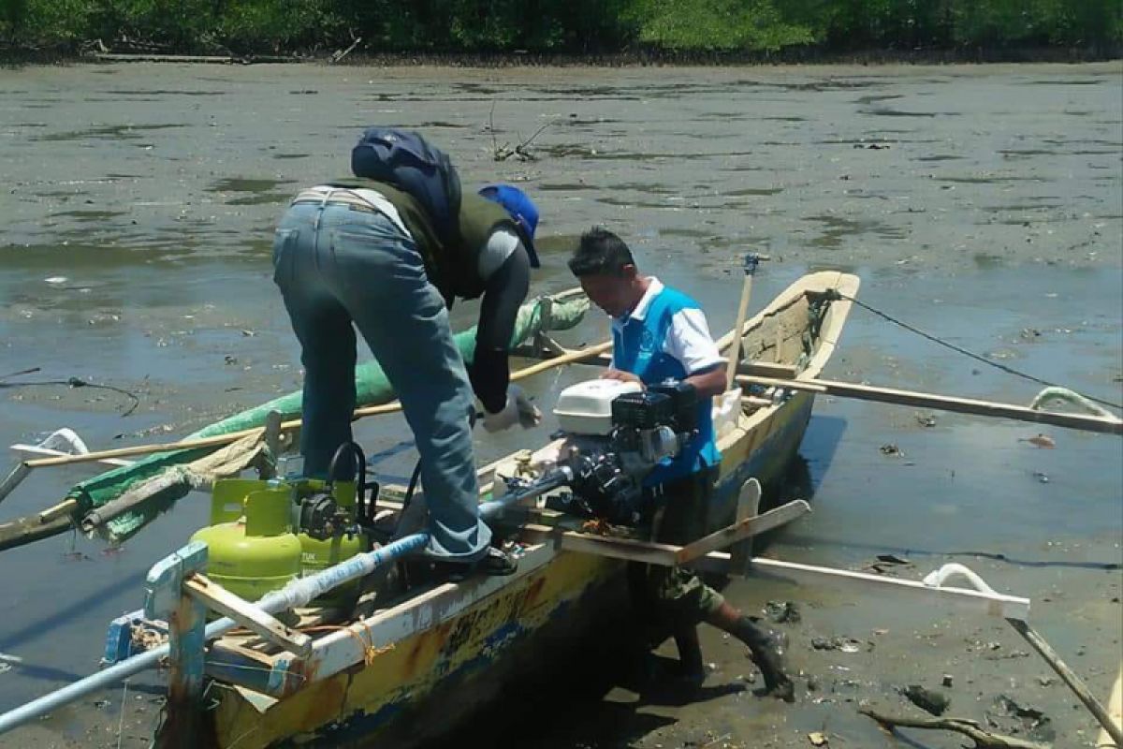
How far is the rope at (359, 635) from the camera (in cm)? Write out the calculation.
Opposite edges: (307, 630), (394, 647)
True size ~ 25.8 cm
Size in the image = sqrt((394 - 307)**2 + (647 - 630)**2) = 89 px
Focal length ~ 1580 px
Depth = focal length * true size / size in the image = 1580 * 25.8 / 89 = 458.0 cm
